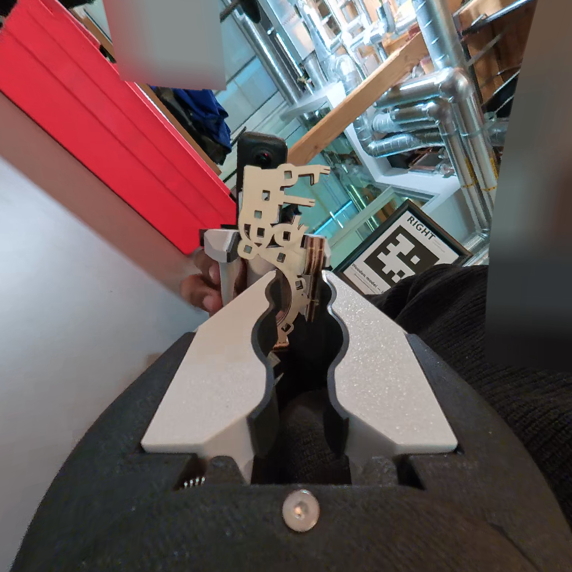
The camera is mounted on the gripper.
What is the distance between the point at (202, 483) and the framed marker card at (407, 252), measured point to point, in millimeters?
895
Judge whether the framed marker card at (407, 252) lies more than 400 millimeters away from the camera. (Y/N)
Y.
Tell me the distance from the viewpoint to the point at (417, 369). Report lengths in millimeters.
78
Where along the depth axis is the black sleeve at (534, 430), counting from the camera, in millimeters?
183
